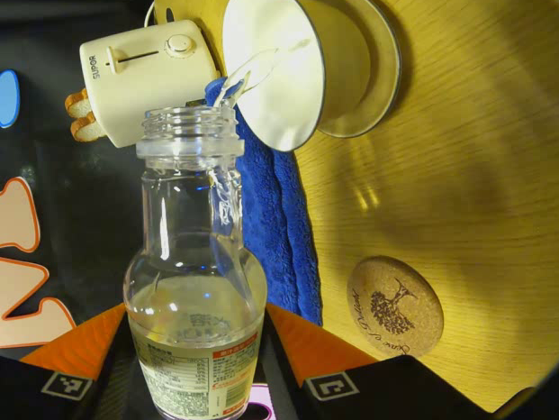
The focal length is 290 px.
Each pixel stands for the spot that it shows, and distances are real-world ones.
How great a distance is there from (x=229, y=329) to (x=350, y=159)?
13.8cm

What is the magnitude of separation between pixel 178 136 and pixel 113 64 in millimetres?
249

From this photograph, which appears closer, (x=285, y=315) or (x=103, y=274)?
(x=285, y=315)

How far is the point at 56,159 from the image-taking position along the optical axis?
1.250 feet

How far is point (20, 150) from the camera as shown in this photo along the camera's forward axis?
346mm

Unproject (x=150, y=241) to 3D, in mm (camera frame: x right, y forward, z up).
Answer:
(-44, 93, -13)

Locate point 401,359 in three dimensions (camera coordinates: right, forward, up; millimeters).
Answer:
(48, 83, -59)

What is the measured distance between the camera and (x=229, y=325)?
95mm

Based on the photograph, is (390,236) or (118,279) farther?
(118,279)

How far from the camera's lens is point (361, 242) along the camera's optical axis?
7.79 inches

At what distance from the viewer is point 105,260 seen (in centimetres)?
41.4

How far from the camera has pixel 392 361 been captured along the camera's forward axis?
0.082 m

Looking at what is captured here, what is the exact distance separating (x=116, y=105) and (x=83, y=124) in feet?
0.313

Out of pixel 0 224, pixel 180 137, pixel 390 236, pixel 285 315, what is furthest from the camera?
pixel 0 224

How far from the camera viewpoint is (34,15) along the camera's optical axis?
1.064ft

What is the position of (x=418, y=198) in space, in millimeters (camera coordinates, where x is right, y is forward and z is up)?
(77, 146, 5)

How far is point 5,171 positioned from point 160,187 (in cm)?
50.2

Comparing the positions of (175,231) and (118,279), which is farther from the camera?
(118,279)

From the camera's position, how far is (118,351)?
88mm

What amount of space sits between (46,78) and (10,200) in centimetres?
29.2

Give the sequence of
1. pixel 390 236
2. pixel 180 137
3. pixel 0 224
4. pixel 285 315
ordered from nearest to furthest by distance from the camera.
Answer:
pixel 180 137, pixel 285 315, pixel 390 236, pixel 0 224

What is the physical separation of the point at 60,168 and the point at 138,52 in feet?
0.963

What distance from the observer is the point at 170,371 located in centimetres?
9.3
